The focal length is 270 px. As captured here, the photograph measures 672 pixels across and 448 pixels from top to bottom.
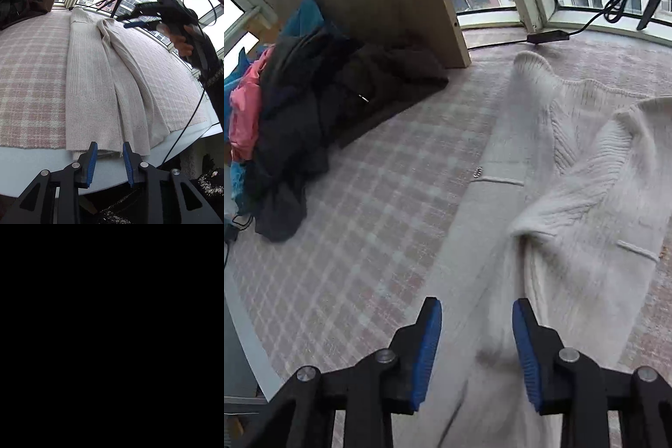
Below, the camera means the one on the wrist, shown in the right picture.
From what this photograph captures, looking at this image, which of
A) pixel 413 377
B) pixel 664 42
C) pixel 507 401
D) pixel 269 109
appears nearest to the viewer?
pixel 413 377

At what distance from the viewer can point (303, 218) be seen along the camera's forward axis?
0.400m

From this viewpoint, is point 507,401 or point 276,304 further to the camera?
point 276,304

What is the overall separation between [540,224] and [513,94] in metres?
0.173

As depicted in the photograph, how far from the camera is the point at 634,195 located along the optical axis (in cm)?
17.3

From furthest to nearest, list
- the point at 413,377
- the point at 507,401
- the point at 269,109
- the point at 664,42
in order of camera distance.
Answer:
the point at 269,109 > the point at 664,42 > the point at 507,401 > the point at 413,377

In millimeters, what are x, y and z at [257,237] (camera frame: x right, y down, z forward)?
(-422, 23, 483)

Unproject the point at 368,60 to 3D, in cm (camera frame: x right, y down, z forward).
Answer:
(-13.4, -26.1, 36.0)

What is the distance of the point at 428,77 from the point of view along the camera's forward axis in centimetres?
36.3

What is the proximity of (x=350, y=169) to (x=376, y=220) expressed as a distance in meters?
0.124

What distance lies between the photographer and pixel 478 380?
0.190m

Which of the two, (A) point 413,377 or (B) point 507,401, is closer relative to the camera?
(A) point 413,377

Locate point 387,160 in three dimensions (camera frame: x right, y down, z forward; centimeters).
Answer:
(-8.2, -8.6, 35.1)

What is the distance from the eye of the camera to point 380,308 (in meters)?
0.264

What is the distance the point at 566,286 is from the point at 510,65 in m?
0.316

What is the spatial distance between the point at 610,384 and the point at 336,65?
50.2 centimetres

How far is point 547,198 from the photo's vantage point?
0.619ft

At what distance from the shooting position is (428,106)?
0.363 metres

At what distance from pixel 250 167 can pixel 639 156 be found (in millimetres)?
550

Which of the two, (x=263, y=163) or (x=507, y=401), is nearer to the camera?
(x=507, y=401)

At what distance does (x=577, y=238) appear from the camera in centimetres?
17.3

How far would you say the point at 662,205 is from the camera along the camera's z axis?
0.553ft
